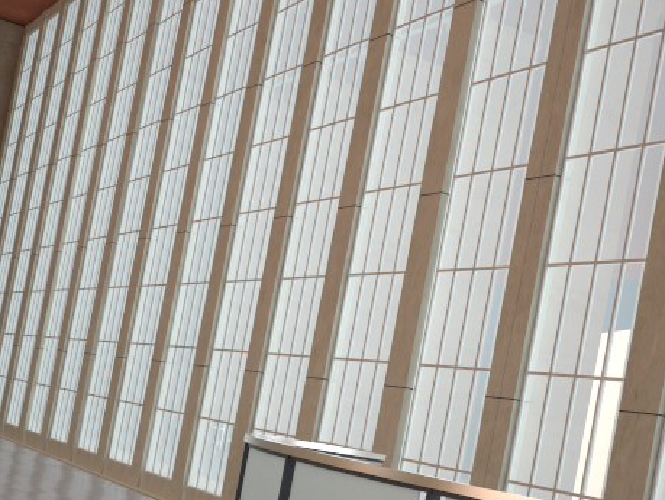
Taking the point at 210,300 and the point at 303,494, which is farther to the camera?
the point at 210,300

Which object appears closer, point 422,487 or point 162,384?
point 422,487

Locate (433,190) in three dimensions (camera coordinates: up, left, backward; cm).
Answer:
(105, -181, -2303)

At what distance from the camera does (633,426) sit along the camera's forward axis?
54.7ft

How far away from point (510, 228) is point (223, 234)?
12.5m

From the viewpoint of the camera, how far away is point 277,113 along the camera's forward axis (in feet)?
101

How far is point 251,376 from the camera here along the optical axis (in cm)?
2848

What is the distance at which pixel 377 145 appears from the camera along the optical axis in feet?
84.7

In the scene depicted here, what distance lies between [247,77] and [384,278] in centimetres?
1081

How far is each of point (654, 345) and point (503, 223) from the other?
15.8ft

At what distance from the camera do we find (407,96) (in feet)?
82.5

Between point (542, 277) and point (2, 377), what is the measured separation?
35.4 m

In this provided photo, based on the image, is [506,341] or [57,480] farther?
[57,480]

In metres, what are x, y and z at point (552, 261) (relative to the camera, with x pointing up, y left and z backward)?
(-0.17, -3.36, -19.51)

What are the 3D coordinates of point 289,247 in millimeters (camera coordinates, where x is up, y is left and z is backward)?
(47, 948, -28593)

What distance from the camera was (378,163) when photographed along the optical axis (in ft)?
83.9

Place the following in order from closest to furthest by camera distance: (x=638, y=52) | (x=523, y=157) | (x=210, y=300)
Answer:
(x=638, y=52), (x=523, y=157), (x=210, y=300)

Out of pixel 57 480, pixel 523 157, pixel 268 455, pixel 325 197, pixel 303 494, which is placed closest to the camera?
pixel 303 494

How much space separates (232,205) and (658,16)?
1519 cm

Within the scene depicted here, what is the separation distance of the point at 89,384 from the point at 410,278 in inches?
766

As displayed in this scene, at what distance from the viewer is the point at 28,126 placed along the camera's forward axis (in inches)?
2204

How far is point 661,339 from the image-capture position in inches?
654

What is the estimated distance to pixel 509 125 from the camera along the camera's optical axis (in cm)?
2156
